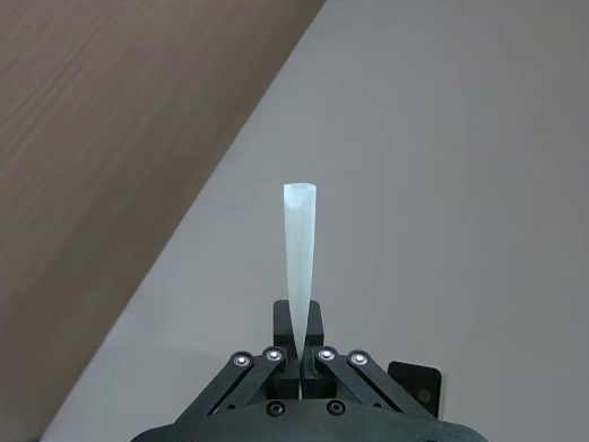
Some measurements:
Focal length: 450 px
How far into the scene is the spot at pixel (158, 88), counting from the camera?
20.8 inches
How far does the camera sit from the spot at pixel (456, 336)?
26.5 inches
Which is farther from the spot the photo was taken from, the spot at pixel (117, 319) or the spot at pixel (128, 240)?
the spot at pixel (117, 319)
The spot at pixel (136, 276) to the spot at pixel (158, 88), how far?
13.7 inches
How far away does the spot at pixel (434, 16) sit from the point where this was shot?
33.6 inches
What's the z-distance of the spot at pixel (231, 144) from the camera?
33.4 inches
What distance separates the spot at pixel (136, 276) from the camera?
29.3 inches
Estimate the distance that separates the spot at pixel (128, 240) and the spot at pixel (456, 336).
20.0 inches
